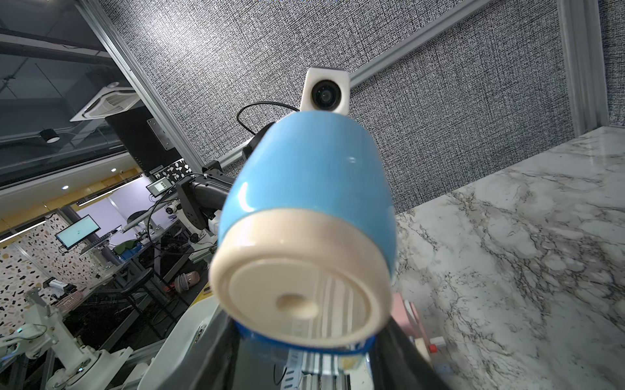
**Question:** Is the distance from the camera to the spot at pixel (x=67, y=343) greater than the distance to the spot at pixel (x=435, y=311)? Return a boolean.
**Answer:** true

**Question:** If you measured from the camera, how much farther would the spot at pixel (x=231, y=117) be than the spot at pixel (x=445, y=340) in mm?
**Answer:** 342

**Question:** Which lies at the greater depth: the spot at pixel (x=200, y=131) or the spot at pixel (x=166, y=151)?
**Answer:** spot at pixel (x=166, y=151)

